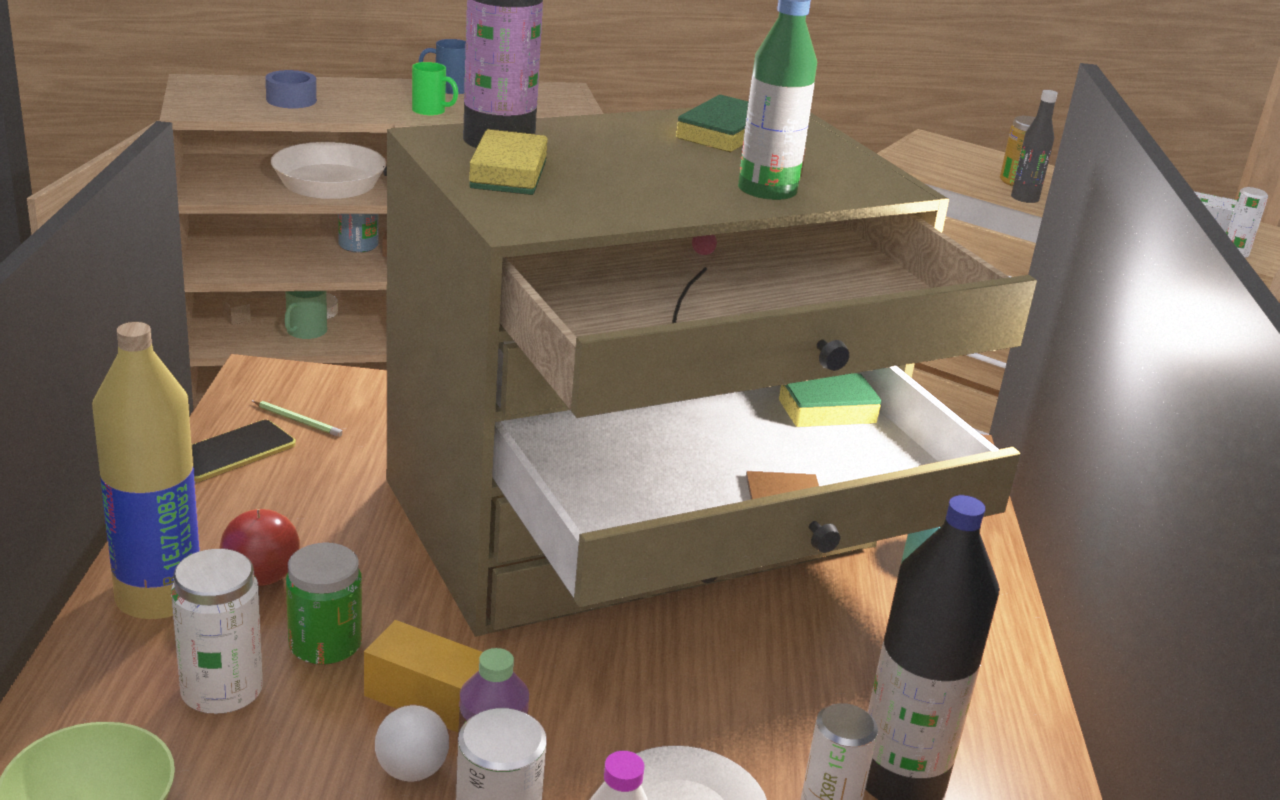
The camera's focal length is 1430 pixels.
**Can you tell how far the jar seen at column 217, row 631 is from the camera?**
The jar seen at column 217, row 631 sits about 130 centimetres away.

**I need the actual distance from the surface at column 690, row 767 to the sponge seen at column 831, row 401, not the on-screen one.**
Approximately 43 centimetres.

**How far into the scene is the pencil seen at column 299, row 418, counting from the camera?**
182 centimetres.

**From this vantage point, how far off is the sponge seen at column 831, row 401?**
About 155 centimetres from the camera.

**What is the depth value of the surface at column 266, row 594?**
Around 152 centimetres.

